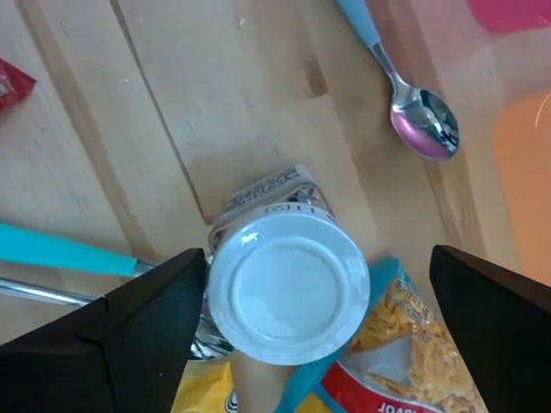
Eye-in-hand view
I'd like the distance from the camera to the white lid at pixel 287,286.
10.0 centimetres

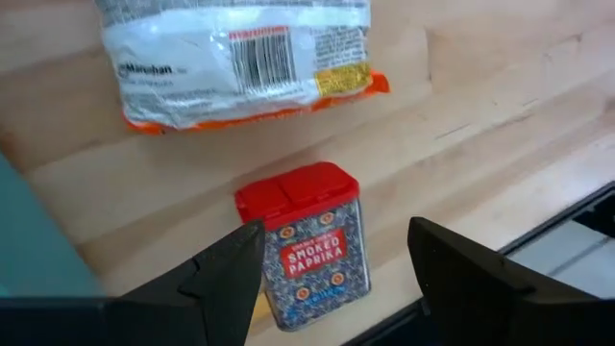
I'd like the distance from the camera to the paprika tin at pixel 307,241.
17.0 centimetres

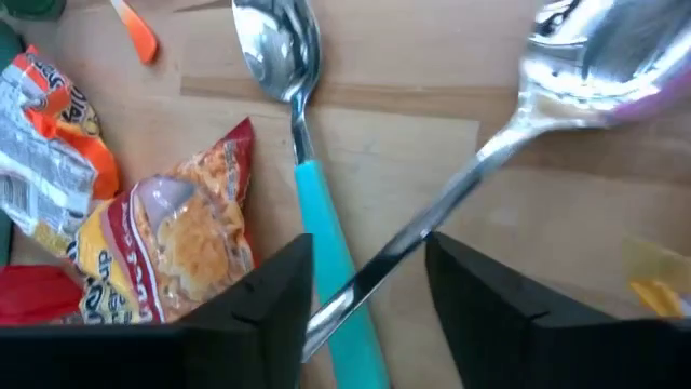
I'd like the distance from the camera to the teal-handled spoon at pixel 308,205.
13.3 centimetres

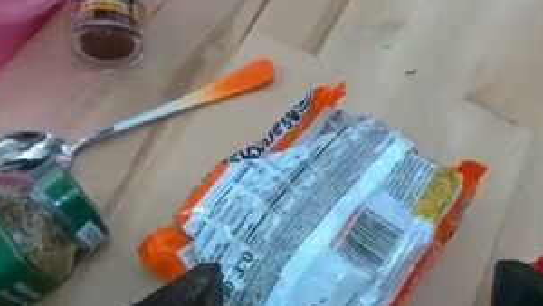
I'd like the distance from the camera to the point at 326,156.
27.8 centimetres

